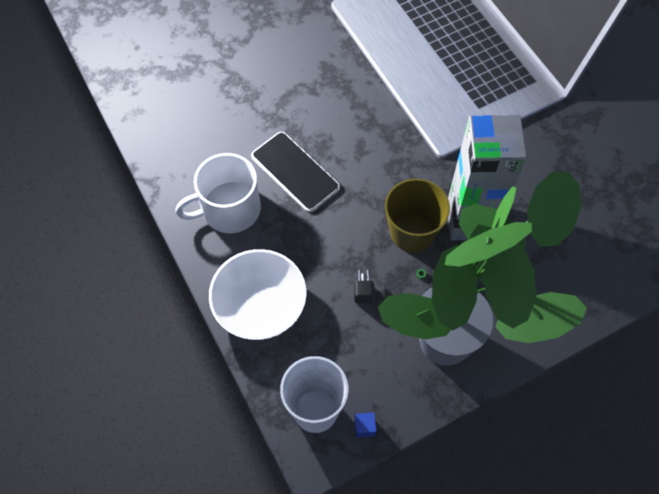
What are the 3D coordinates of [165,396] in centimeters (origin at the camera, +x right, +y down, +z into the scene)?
(-36.5, 33.2, 182.0)

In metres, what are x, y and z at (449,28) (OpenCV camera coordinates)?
(0.202, -0.368, 1.379)

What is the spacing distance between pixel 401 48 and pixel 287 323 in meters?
0.521

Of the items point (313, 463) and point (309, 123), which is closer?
point (313, 463)

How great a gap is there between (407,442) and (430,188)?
1.171 feet

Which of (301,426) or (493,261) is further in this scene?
(301,426)

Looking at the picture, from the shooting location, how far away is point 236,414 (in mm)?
1802

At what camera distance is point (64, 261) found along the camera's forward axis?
196.5 cm

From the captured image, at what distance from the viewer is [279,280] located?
1.183 meters

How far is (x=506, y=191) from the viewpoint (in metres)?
1.088

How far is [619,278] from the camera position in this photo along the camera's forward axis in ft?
3.909

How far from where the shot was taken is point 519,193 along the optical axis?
49.39 inches

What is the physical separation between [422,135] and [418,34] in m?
0.198

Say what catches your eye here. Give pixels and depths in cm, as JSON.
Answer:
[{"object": "laptop", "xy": [477, 55], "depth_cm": 135.5}, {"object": "block", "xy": [365, 425], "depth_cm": 107.3}]

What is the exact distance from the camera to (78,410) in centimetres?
180.7

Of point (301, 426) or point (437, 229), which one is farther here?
point (437, 229)

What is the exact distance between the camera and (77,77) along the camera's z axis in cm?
220.3

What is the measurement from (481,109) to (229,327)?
534 mm
